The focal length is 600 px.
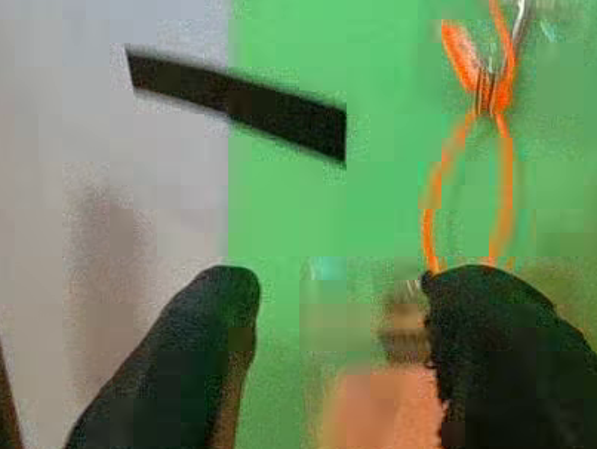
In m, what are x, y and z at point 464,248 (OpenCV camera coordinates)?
(0.041, 0.006, 0.146)

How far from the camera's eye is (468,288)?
8.9 centimetres

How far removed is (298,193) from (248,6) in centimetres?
5.8

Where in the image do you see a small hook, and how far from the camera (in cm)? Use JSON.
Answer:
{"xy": [519, 24], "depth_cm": 12.3}

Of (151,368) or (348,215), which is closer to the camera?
(151,368)

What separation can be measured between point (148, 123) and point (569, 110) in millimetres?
166

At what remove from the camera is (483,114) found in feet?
0.44

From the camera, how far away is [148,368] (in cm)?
6.8

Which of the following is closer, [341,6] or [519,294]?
[519,294]

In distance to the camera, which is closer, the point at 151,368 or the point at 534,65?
the point at 151,368

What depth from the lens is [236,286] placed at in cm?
9.0

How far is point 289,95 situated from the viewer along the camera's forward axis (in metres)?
0.18

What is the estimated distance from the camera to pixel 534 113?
126 millimetres

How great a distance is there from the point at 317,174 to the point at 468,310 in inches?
4.05

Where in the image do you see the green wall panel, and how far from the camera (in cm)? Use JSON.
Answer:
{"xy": [344, 42], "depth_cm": 16.0}

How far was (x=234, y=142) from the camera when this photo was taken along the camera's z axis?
205mm

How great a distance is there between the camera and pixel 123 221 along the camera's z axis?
0.28m

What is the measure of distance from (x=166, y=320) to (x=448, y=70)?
0.303 ft

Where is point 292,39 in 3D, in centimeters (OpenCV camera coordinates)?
(-0.2, -5.3, 17.2)
